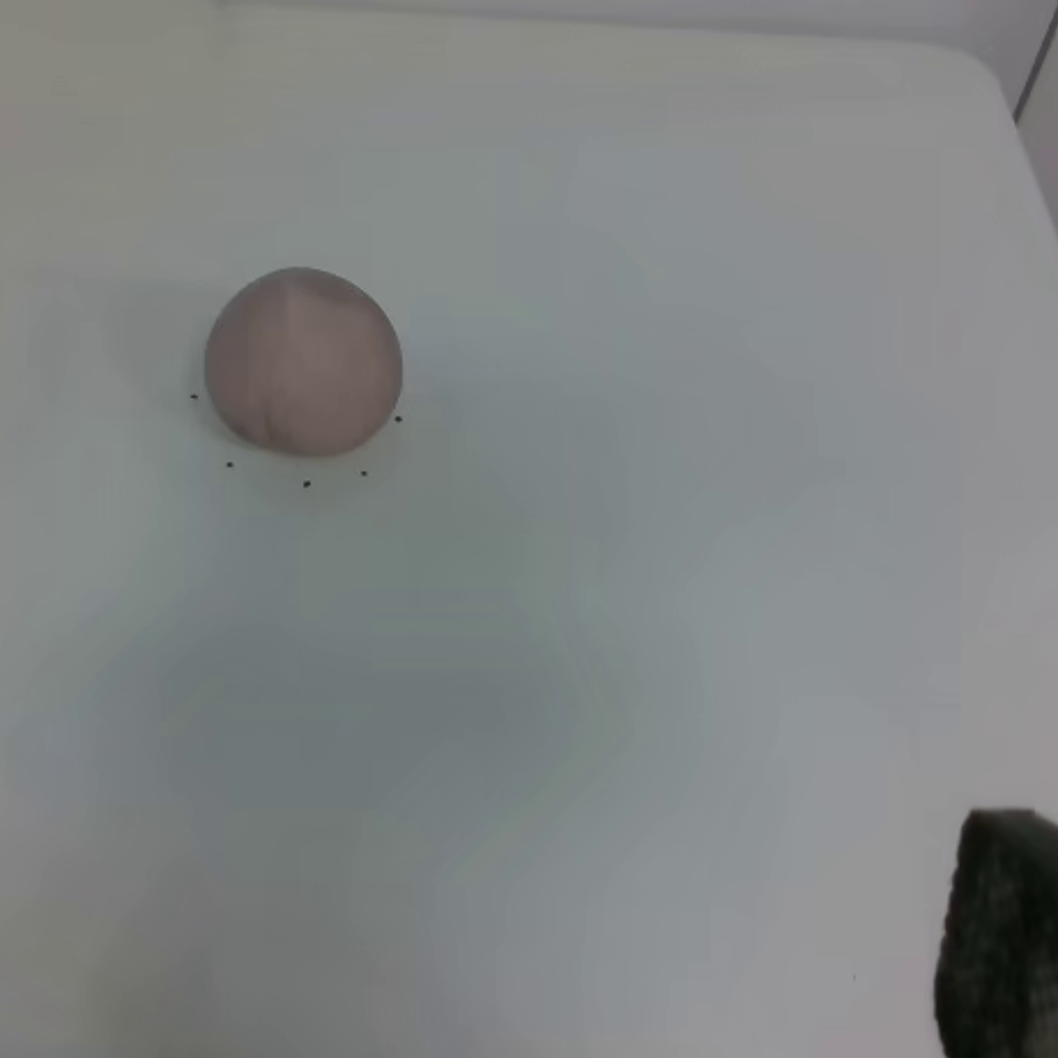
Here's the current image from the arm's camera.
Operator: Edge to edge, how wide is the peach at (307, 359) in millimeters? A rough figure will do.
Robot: A gripper closing on the peach at (307, 359) needs an opening of about 68 mm.
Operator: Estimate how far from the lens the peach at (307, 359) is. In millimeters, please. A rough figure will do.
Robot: The distance from the camera to the peach at (307, 359) is 458 mm.
